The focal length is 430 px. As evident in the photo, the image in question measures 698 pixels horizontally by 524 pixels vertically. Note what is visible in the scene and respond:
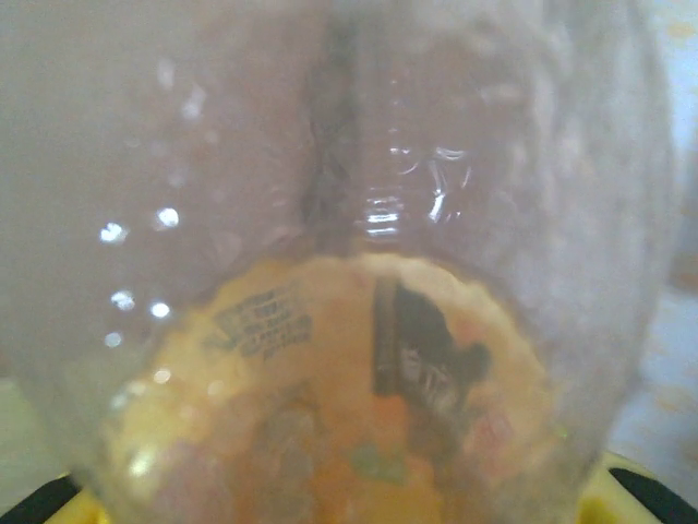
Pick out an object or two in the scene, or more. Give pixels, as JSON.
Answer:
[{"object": "bottle", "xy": [361, 360]}]

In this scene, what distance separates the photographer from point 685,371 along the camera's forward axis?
55.2 centimetres

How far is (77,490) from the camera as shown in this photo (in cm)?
6.1

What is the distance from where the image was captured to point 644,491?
57mm

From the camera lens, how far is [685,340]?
54.0 cm

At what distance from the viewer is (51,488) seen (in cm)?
6.2

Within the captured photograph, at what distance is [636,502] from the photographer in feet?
0.18
